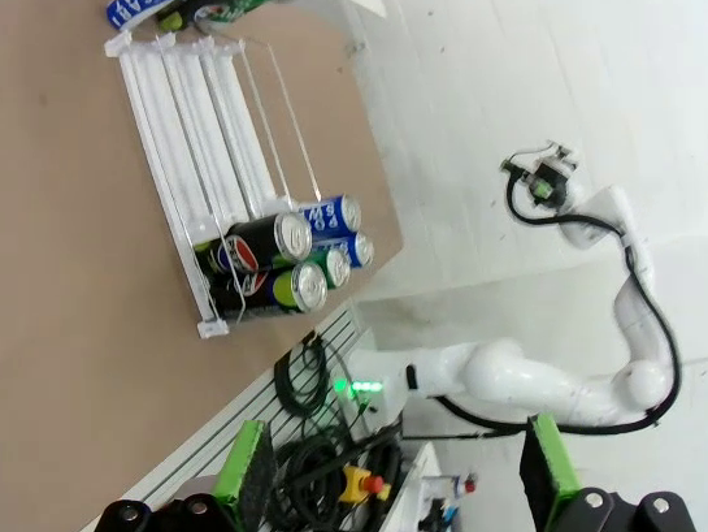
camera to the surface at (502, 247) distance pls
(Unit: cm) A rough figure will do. 186 centimetres
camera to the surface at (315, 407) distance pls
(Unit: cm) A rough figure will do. 94 centimetres
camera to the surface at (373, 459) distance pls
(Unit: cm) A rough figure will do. 112 centimetres
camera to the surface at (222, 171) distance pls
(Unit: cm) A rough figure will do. 61 centimetres
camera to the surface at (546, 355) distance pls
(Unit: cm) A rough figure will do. 188 centimetres
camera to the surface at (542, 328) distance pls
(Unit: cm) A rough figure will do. 186 centimetres
